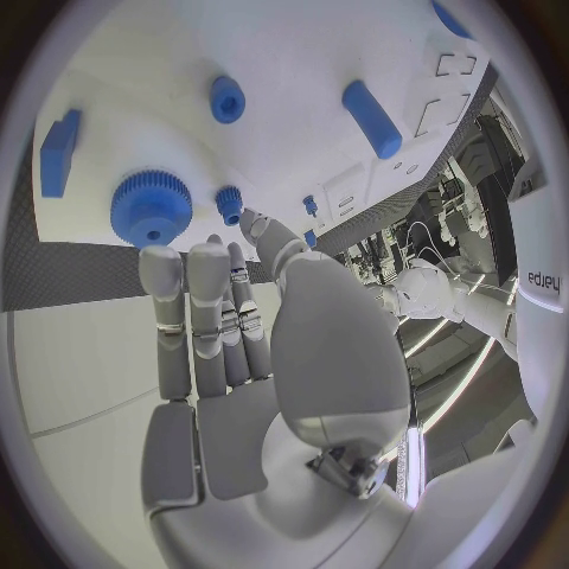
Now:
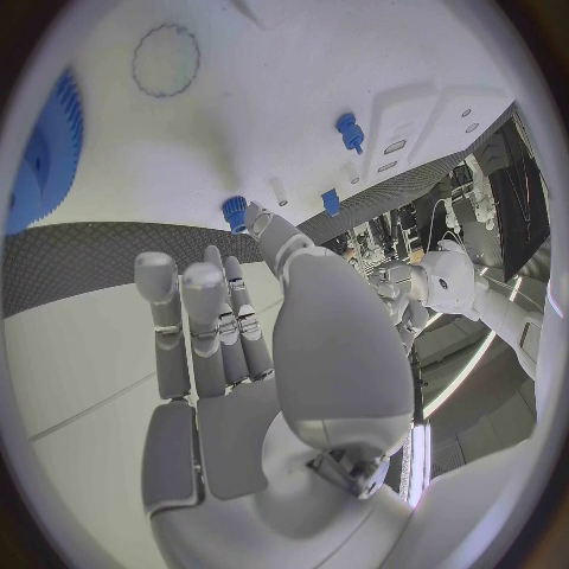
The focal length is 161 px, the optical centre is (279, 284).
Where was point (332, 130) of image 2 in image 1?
[300, 204]
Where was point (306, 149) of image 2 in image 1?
[287, 215]
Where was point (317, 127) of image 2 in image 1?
[291, 205]
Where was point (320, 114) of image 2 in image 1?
[291, 200]
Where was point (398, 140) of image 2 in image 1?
[348, 196]
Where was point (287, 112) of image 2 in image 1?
[274, 203]
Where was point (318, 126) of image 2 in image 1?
[291, 204]
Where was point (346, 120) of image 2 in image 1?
[307, 198]
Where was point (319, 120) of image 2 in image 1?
[291, 202]
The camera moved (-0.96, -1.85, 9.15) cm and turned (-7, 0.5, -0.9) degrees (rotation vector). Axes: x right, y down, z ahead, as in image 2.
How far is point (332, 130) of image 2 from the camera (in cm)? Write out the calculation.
Same point in image 1: (300, 204)
Lens distortion: too large to triangulate
Depth by eye ≈ 8.7 cm
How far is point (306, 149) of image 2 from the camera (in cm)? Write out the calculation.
Same point in image 1: (287, 215)
Lens distortion: too large to triangulate
Depth by eye ≈ 10.0 cm
